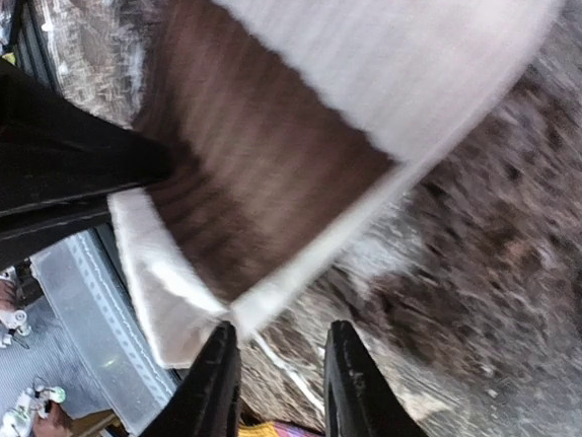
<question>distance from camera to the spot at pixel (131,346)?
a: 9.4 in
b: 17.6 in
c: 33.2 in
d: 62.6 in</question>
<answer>a</answer>
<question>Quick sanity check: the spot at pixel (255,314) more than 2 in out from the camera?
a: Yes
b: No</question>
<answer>a</answer>
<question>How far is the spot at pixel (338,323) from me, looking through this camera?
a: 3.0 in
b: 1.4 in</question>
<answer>a</answer>
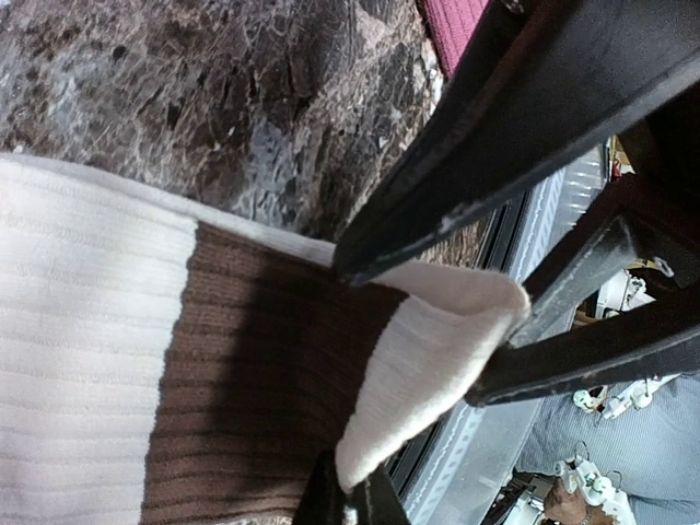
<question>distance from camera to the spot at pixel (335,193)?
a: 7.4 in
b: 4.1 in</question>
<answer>b</answer>
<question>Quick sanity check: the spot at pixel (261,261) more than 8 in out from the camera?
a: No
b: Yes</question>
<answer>a</answer>
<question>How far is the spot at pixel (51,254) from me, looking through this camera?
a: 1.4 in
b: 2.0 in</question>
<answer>b</answer>
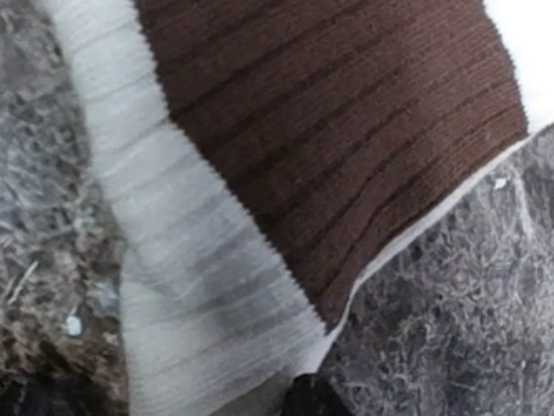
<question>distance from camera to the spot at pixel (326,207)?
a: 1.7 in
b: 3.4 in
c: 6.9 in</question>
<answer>b</answer>
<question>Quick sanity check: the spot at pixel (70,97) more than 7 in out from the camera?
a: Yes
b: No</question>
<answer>b</answer>
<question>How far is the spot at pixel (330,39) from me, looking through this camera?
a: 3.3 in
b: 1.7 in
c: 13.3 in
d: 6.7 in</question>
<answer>a</answer>
